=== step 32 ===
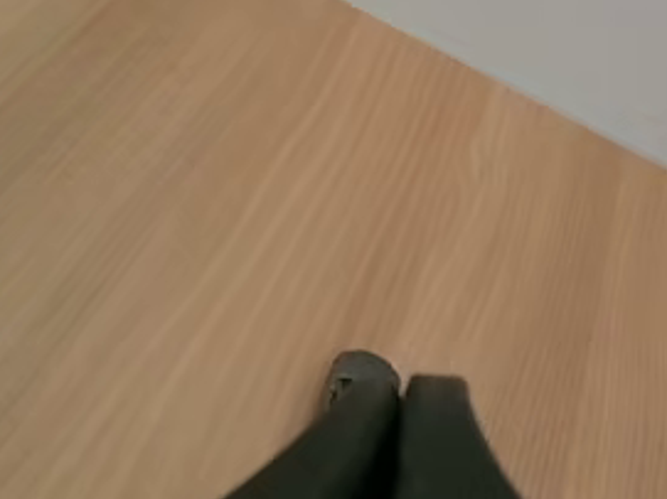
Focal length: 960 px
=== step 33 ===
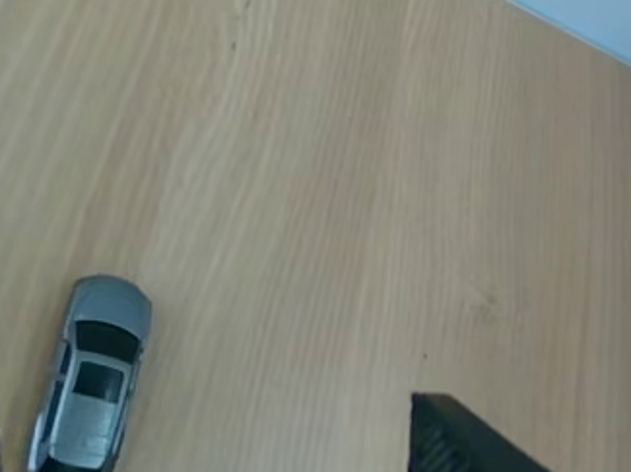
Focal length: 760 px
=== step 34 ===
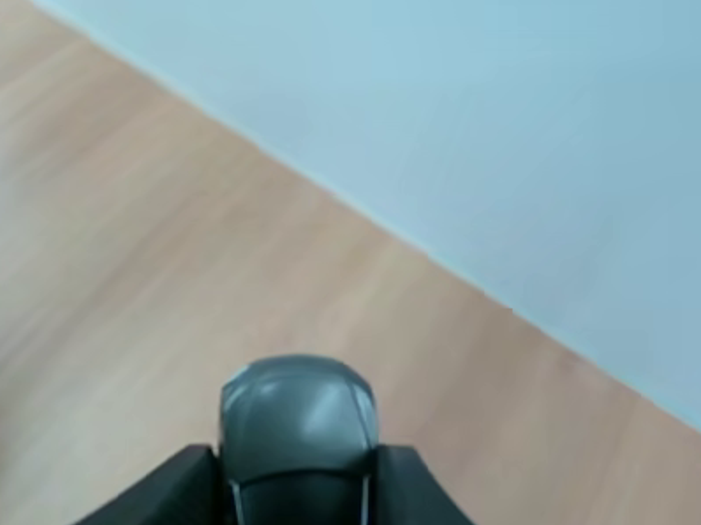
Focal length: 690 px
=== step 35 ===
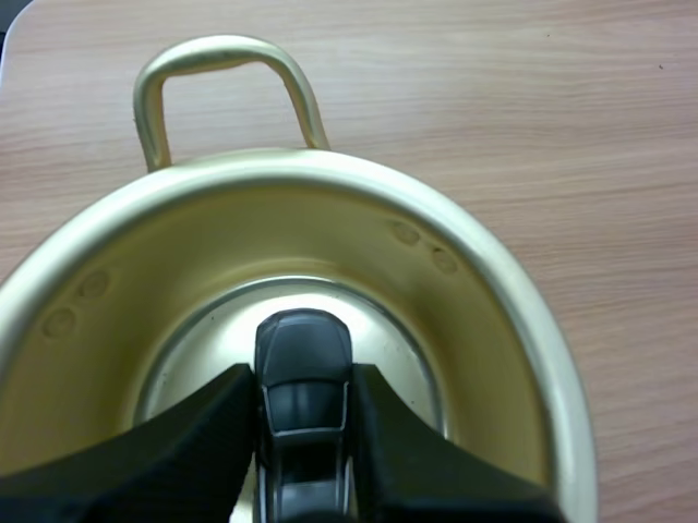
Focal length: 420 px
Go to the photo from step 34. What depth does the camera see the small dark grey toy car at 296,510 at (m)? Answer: The camera is 0.107 metres from the small dark grey toy car at 296,510.
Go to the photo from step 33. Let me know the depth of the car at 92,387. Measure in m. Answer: Approximately 0.219 metres.
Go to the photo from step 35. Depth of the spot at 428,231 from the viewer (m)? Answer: 0.130 metres from the camera.
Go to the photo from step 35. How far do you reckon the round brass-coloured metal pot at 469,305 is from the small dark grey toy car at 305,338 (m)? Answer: The distance is about 0.055 metres.
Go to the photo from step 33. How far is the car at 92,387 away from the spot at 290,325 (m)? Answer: Roughly 0.083 metres in a straight line.
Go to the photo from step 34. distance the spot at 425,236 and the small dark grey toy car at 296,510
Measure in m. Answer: Around 0.331 metres, point to point.
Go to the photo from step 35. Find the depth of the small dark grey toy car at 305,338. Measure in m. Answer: About 0.113 metres from the camera.
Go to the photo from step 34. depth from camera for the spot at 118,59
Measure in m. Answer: Close to 0.502 metres.
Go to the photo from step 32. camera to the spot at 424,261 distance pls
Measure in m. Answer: I'd say 0.423 metres.
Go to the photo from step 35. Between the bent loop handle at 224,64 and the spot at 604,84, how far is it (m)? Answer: They're about 0.225 metres apart.
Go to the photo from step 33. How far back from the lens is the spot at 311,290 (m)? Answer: Its depth is about 0.288 metres.
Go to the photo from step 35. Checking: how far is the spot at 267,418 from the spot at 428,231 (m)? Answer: About 0.070 metres, straight-line.
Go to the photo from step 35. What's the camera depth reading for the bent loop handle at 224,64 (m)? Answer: Roughly 0.121 metres from the viewpoint.
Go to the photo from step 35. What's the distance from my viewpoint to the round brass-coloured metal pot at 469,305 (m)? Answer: It's 0.135 metres away.
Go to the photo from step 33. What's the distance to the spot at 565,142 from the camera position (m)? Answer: About 0.375 metres from the camera.
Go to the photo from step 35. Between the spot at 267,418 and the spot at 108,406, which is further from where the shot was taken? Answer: The spot at 108,406, it's more distant.
